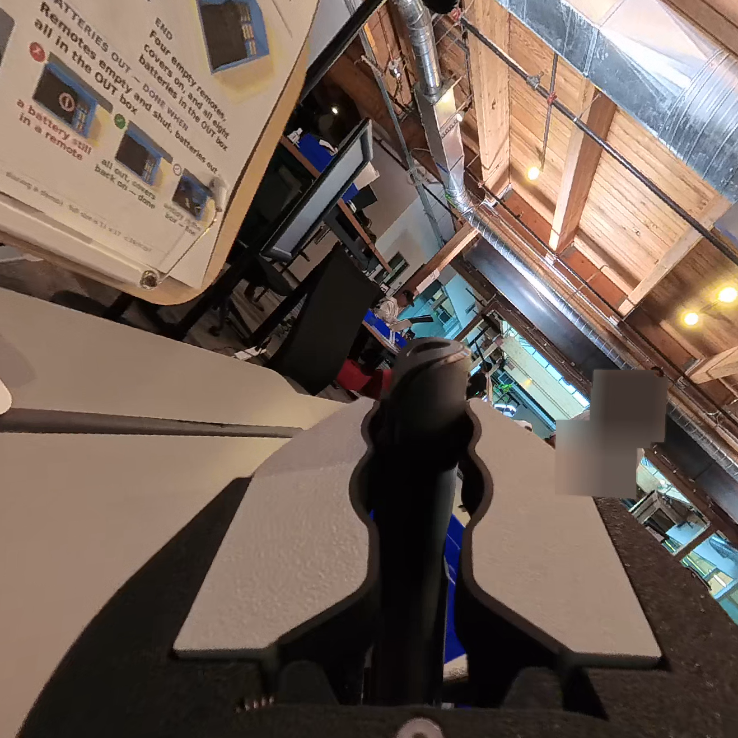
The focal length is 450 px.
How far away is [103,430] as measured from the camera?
391 mm

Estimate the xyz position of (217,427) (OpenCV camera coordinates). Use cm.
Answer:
(-16.9, 7.5, 54.1)

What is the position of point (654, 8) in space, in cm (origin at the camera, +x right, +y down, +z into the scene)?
(136.1, -165.1, 222.4)

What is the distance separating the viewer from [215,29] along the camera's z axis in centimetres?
30.6

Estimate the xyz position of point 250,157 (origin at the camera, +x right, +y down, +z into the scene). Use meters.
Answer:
(-0.080, -0.145, 0.364)

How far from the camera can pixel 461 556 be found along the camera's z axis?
72mm

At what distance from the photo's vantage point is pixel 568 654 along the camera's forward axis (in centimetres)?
5.5

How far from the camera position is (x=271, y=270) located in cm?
334.9

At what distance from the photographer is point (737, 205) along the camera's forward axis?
88.24 inches

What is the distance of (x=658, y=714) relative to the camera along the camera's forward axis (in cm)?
4.6

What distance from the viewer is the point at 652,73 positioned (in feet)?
7.257

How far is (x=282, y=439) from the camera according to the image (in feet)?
2.151
